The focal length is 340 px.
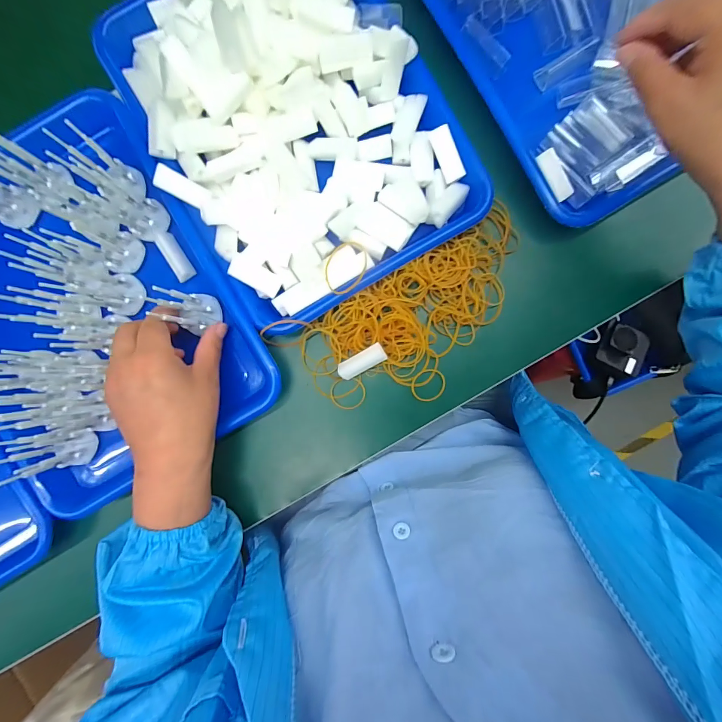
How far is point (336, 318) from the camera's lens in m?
0.317

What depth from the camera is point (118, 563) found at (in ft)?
0.830

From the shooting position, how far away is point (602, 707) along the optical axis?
140 mm

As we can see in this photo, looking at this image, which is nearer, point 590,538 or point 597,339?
point 590,538

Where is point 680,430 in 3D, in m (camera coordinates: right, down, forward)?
(0.289, 0.063, 0.302)

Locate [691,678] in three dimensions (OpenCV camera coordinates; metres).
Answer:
(0.125, 0.121, 0.125)

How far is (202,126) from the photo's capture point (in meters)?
0.303

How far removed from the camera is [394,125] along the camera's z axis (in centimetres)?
31.9

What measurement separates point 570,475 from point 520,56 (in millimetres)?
379

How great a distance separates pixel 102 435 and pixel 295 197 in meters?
0.295

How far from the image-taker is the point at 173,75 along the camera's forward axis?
294 millimetres

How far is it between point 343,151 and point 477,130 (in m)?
0.150

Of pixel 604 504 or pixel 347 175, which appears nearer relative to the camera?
pixel 604 504

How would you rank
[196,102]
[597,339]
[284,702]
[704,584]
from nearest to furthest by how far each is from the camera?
[704,584], [284,702], [196,102], [597,339]

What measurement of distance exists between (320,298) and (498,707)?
286 millimetres

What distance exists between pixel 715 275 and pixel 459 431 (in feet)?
0.785

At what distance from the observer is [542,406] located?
296 mm

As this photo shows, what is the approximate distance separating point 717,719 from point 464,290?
284 mm

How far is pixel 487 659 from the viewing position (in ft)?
0.556

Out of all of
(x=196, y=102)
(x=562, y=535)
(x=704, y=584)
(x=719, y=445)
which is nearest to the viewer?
(x=704, y=584)

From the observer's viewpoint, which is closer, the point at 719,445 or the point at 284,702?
the point at 284,702

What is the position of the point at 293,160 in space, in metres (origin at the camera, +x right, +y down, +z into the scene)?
(-0.062, -0.183, 0.321)

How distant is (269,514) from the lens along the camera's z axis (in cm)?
34.1
